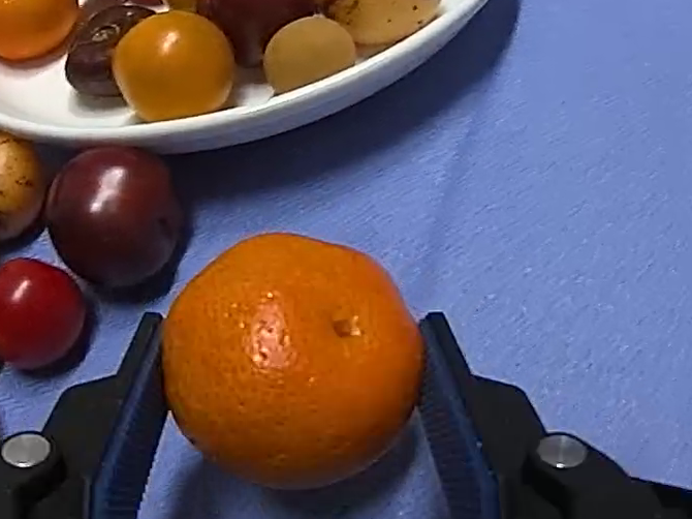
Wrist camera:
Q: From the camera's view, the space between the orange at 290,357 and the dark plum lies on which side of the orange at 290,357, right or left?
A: left
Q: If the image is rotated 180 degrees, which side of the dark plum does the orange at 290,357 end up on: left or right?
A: left
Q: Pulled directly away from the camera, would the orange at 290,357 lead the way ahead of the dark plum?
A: no
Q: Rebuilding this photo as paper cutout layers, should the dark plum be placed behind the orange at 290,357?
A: yes
